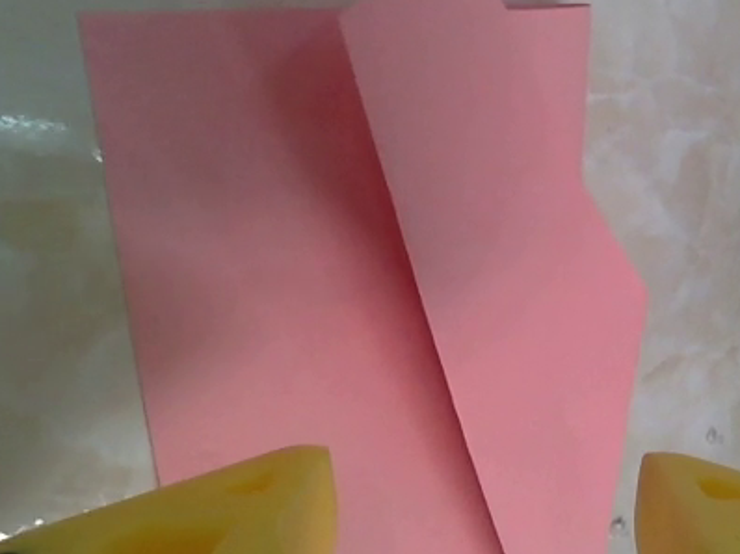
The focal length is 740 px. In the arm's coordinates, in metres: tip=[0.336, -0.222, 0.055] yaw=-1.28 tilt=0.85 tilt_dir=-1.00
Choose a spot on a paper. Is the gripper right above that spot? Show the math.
Paper: pixel (378, 272)
Where the gripper would land: (299, 382)
Gap right in the picture ≈ 0.016 m
Gap up in the picture ≈ 0.016 m
Picture right, in the arm's axes = (cos(yaw), sin(yaw)) = (cos(-1.28), sin(-1.28)) = (0.287, -0.958)
Picture up, in the arm's axes = (-sin(yaw), cos(yaw)) = (0.958, 0.287)
Move = gap right × picture right + gap up × picture up = 0.016 × (0.287, -0.958) + 0.016 × (0.958, 0.287) = (0.020, -0.011) m
New position = tip + move = (0.336, -0.222) + (0.020, -0.011) = (0.356, -0.233) m
Length of the move = √(0.020² + (-0.011)²) = 0.023 m
Lined up (within 0.02 m)? 0.023 ≥ 0.02, so no
